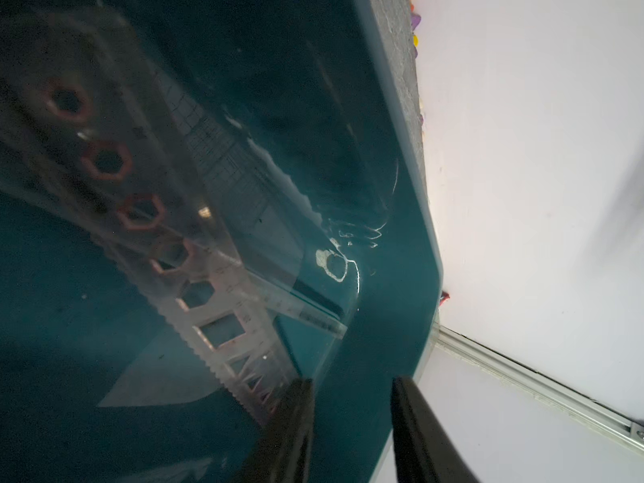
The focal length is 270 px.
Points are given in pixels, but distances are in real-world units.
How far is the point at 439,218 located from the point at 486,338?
1.143ft

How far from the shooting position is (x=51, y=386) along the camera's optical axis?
0.092m

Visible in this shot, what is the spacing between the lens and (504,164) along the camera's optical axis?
25.2cm

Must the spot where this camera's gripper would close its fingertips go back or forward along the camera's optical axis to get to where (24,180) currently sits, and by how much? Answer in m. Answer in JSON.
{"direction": "back", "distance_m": 0.020}

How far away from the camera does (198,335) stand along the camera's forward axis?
12.5cm

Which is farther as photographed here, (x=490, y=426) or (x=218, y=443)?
(x=490, y=426)

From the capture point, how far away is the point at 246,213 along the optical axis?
0.409 ft

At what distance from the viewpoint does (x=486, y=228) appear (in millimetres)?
327

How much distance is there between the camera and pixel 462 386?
56.9 cm

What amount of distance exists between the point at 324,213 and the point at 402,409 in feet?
0.326

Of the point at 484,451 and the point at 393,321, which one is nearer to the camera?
the point at 393,321

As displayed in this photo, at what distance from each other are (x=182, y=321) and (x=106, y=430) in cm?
4.1

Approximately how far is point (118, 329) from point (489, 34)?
0.892 feet

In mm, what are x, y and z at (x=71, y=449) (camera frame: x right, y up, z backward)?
(-83, -65, -100)

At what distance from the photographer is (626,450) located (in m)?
0.431

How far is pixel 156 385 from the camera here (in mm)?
116

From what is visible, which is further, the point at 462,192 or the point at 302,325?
the point at 462,192

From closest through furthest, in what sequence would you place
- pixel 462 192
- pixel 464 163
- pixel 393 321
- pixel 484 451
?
1. pixel 393 321
2. pixel 464 163
3. pixel 462 192
4. pixel 484 451

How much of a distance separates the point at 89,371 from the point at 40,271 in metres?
0.036

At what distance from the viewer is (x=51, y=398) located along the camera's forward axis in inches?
3.64

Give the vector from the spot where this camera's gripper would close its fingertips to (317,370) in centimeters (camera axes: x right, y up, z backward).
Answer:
(-1.1, -4.0, -10.8)

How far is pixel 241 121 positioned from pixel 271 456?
0.102 meters

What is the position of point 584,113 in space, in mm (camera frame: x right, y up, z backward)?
(198, 91, -185)

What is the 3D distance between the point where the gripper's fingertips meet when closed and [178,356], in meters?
0.073

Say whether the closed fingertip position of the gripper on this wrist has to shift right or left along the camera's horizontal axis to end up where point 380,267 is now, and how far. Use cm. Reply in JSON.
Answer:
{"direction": "right", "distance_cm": 3.3}

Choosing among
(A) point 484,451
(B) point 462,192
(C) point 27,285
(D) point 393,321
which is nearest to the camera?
(C) point 27,285

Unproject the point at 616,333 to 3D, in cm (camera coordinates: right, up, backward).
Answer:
(38.8, -11.4, -32.2)
